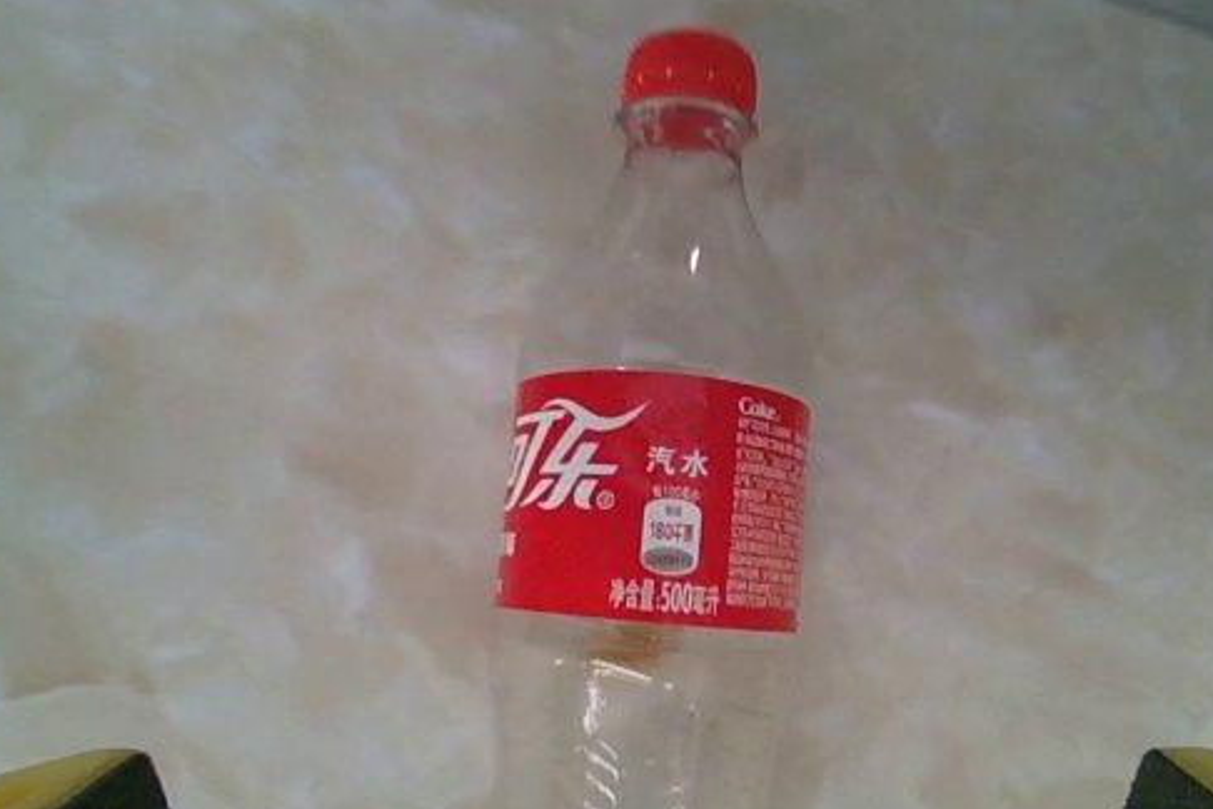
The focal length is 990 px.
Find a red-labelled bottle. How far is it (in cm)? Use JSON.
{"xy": [652, 548], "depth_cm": 18.0}
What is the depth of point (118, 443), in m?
0.229
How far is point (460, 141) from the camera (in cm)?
24.9
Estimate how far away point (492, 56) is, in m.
0.254
